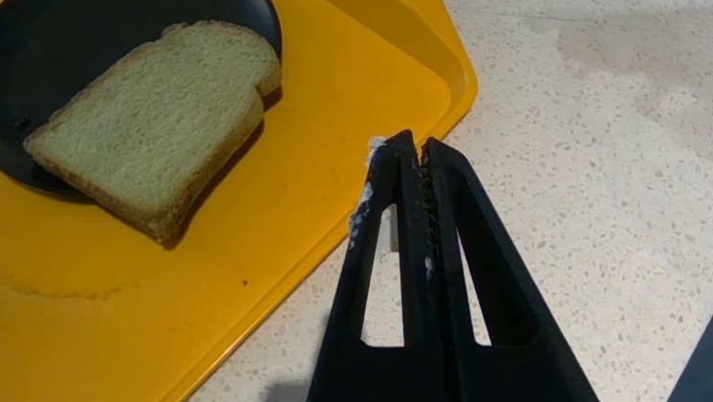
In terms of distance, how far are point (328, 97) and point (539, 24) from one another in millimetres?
160

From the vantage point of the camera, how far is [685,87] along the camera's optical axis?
401 millimetres

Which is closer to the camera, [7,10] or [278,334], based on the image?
[278,334]

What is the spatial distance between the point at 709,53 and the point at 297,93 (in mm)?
280

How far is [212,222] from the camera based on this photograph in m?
0.364

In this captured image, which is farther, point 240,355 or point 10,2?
point 10,2

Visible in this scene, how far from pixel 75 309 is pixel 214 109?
135 millimetres

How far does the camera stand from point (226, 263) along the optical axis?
352 millimetres

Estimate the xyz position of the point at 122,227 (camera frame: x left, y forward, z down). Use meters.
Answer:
(0.138, 0.366, 0.015)

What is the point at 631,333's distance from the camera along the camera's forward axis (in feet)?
1.082

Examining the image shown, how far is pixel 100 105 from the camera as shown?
1.202 ft

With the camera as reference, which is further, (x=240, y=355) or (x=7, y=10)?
(x=7, y=10)

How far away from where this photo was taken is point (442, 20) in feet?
1.315

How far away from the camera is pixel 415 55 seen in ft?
1.359

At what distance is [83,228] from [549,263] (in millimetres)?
271

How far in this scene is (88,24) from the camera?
0.421 meters

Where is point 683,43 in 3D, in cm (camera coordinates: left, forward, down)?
(-22.5, 41.7, -10.8)

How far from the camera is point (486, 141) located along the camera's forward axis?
38.8 cm

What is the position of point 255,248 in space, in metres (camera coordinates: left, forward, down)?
(0.058, 0.356, 0.026)

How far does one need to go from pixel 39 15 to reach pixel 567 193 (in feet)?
1.213

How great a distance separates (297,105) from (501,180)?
0.451 feet
